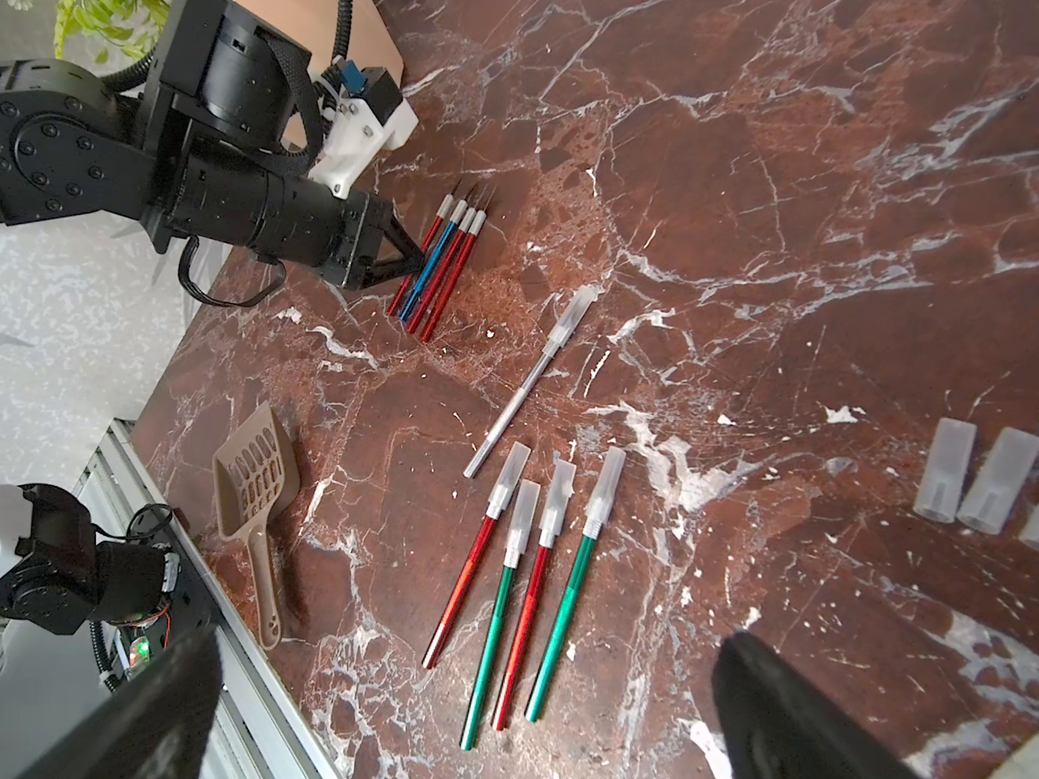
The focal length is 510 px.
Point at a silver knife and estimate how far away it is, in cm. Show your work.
Location: (526, 386)
Edge pixels: (466, 477), (592, 285)
Size in the image = √((592 - 466)² + (477 - 285)²) = 230 px
Actual size ≈ 14.8 cm
Distance from the camera = focal length × actual size / size in the image = 510 × 14.8 / 230 = 32.8 cm
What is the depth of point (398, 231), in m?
0.415
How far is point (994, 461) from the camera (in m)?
0.205
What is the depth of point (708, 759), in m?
0.225
